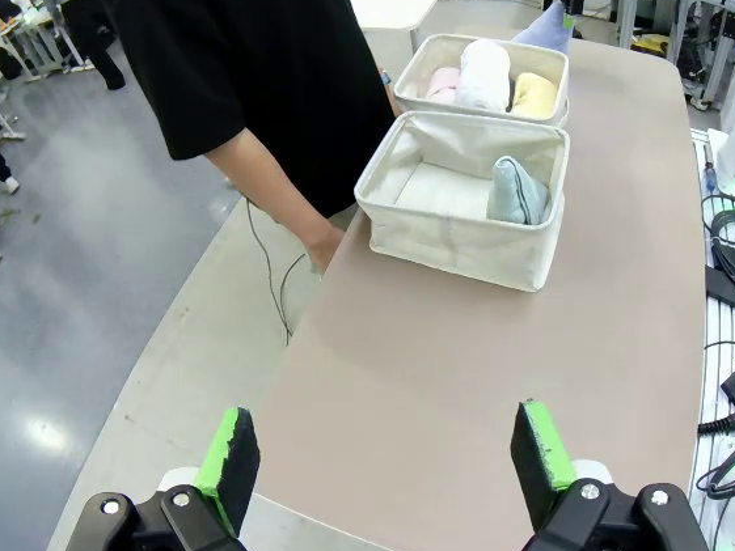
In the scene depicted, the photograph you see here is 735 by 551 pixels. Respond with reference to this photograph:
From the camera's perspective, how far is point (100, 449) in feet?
5.104

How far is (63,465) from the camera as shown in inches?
60.83

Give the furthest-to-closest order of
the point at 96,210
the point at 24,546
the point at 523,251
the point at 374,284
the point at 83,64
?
the point at 83,64
the point at 96,210
the point at 24,546
the point at 374,284
the point at 523,251

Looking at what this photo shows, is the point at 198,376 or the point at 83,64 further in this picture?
the point at 83,64

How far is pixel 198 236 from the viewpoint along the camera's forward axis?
207.0 cm

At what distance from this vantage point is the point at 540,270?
2.125 feet

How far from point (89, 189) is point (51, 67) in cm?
269.7

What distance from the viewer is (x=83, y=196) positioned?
2460 millimetres

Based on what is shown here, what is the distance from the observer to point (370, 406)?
0.612 meters

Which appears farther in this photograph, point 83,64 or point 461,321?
point 83,64

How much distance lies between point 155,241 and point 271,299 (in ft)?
2.505

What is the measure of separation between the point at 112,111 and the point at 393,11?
2641 mm

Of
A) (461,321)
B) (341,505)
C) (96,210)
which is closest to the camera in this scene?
(341,505)

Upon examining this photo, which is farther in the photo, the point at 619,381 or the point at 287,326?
the point at 287,326

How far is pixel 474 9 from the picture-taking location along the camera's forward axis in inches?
120.58

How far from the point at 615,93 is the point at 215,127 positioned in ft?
2.684

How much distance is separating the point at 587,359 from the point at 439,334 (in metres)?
0.211

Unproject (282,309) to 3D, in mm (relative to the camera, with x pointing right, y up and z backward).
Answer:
(-319, -126, -1754)

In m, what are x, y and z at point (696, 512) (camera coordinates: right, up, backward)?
(0.508, -0.363, -0.540)

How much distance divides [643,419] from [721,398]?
0.274 m

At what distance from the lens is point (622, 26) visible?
1.835 m

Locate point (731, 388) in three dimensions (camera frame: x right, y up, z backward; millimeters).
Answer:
(633, -191, -635)

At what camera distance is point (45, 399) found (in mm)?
1727
